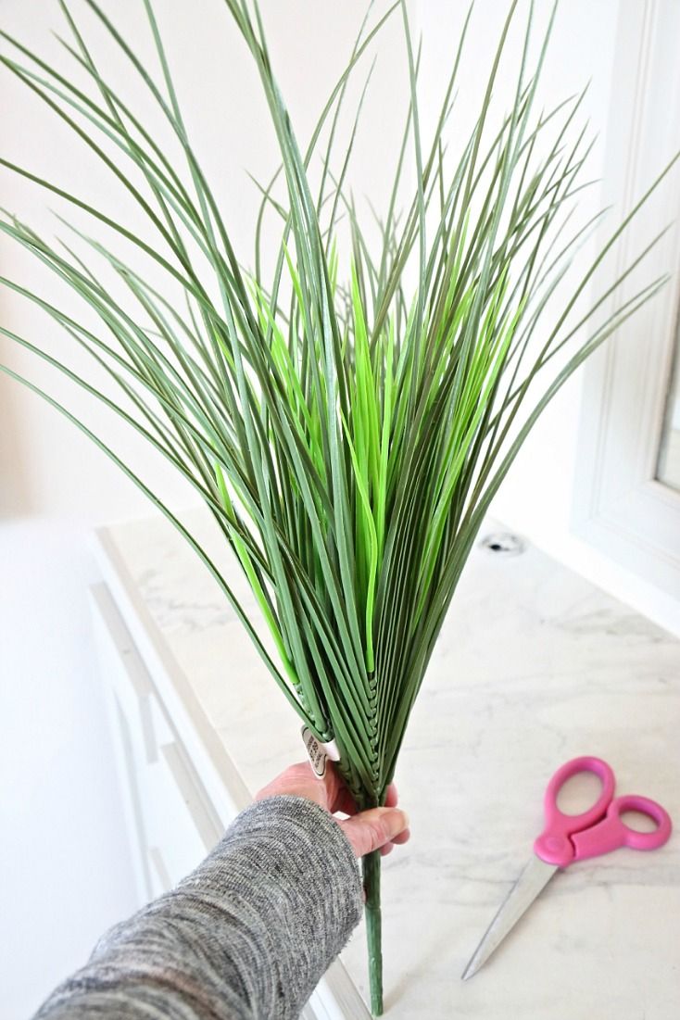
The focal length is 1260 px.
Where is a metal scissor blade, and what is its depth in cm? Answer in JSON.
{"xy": [510, 911], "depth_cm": 87.5}
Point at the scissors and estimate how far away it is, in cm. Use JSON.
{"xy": [572, 846], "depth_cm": 92.3}
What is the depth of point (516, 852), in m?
0.93
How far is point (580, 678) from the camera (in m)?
1.11
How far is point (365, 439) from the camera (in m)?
0.72
